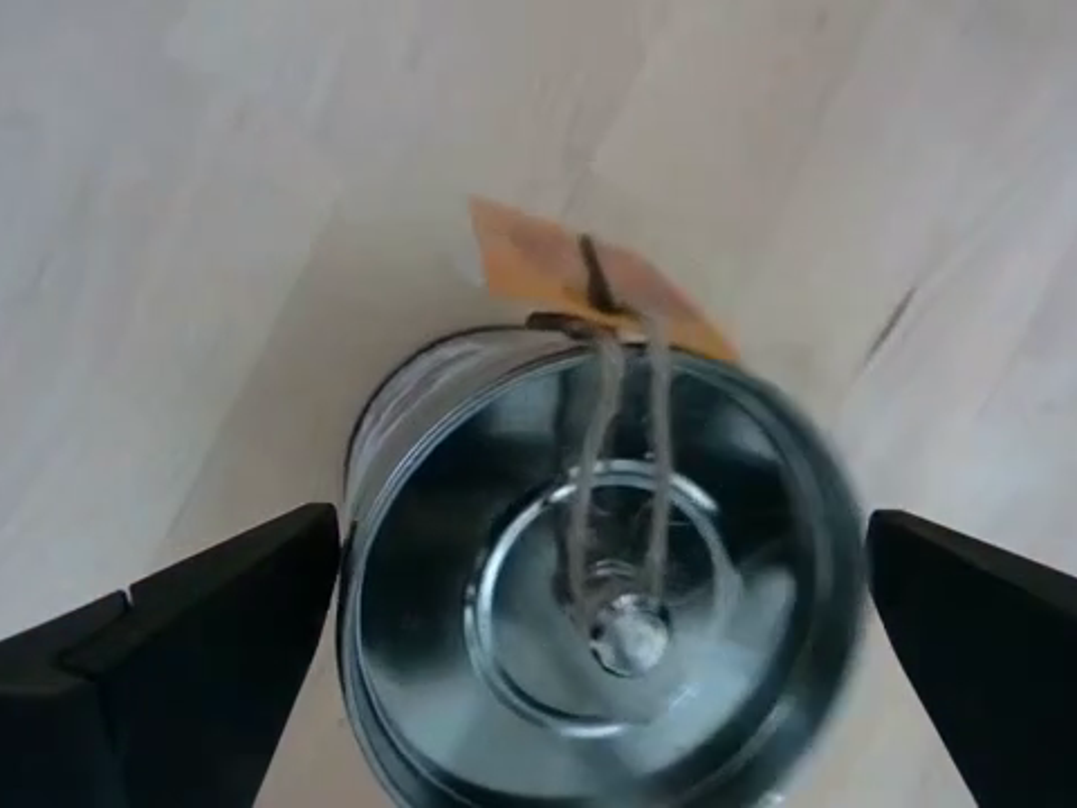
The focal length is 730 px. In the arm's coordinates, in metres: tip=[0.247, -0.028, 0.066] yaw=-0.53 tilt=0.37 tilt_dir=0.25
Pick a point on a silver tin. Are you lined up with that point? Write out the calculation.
Silver tin: at (591, 586)
Going straight down, the gripper lands at: (598, 537)
Error right in the image ≈ -0.003 m
Error up in the image ≈ -0.006 m
Image right, in the arm's axes = (cos(yaw), sin(yaw)) = (cos(-0.53), sin(-0.53)) = (0.863, -0.506)
Image up, in the arm's axes = (-sin(yaw), cos(yaw)) = (0.506, 0.863)
Move = error right × image right + error up × image up = -0.003 × (0.863, -0.506) + (-0.006) × (0.506, 0.863) = (-0.006, -0.004) m
Target = tip + move = (0.247, -0.028) + (-0.006, -0.004) = (0.241, -0.032) m
Distance to move = √((-0.006)² + (-0.004)²) = 0.007 m
Lined up (within 0.02 m)? 0.007 < 0.02, so yes
